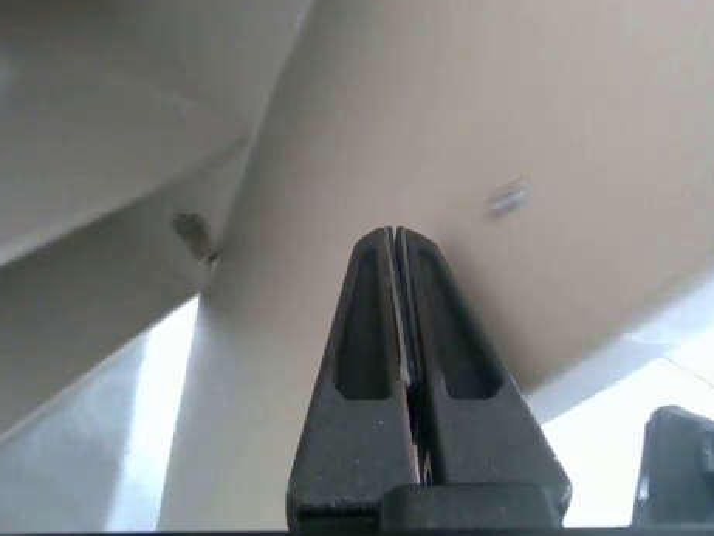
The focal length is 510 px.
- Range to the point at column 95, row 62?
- About 470 mm.
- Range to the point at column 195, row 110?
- About 491 mm.
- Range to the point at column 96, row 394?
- About 671 mm.
